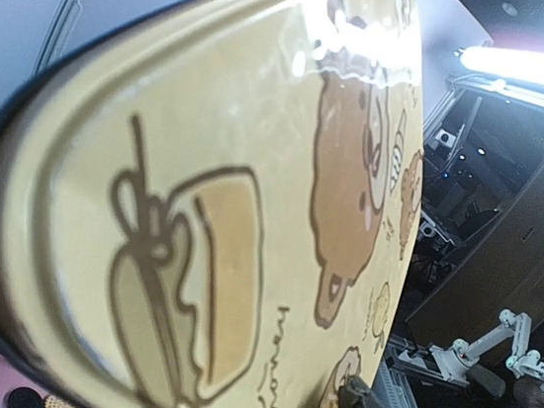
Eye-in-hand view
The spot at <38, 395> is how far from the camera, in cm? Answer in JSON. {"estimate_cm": 28.8}
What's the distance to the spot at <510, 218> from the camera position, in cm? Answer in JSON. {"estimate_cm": 237.6}
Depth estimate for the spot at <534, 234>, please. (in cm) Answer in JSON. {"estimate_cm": 208.2}
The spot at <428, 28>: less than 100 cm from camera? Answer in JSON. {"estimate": true}
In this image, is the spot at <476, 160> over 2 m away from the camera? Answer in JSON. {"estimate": true}
